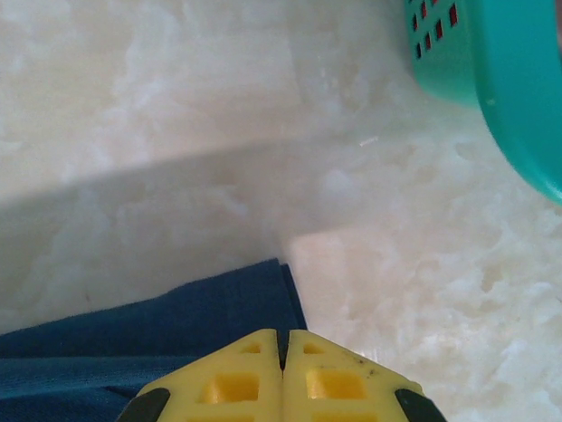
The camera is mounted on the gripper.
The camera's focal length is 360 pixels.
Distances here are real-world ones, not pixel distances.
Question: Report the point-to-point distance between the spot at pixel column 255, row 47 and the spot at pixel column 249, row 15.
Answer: approximately 1.3 centimeters

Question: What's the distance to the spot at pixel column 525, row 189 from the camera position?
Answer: approximately 17.1 centimeters

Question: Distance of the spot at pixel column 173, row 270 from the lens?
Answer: approximately 16.7 centimeters

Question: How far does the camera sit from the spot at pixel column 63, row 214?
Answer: approximately 16.0 centimeters

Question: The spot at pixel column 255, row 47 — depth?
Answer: approximately 15.5 centimeters

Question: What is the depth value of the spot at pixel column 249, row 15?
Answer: approximately 15.3 centimeters

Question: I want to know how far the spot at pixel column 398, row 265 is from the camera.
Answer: approximately 17.3 centimeters

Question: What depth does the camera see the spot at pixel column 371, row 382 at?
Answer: approximately 6.5 centimeters

